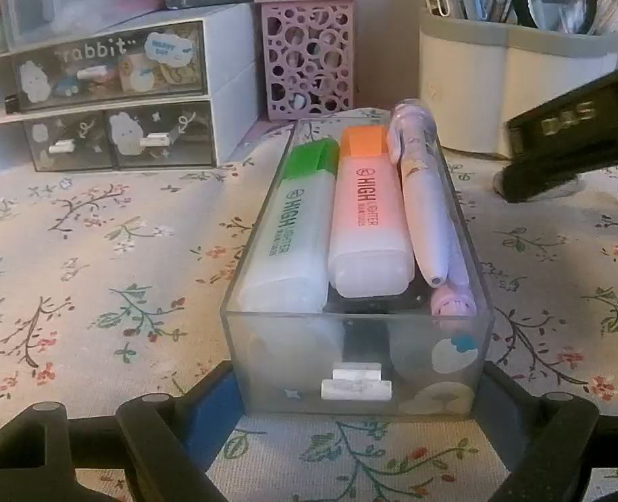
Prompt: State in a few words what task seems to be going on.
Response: organizing stationery in a small drawer

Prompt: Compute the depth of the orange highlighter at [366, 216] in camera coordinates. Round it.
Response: 0.15 m

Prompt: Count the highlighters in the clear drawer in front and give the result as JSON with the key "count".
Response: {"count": 2}

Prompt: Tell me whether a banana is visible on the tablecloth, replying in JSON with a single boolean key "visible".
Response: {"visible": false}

